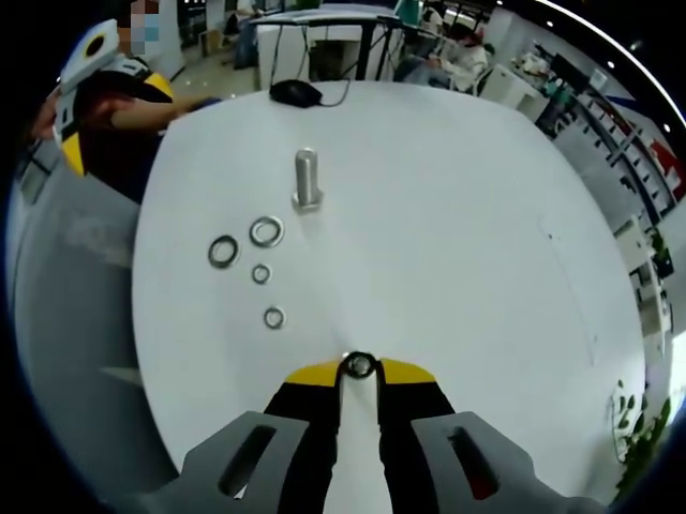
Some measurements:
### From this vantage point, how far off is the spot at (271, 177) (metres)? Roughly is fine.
Approx. 0.25 m

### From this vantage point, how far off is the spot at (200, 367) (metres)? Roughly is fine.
Approx. 0.15 m

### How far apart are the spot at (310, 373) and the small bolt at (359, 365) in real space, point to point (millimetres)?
Approx. 45 mm

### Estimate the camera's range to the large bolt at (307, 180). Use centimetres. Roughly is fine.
Approx. 20 cm

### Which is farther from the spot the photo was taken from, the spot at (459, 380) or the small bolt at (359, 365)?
The spot at (459, 380)

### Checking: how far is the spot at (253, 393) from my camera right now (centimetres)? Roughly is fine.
Approx. 15 cm

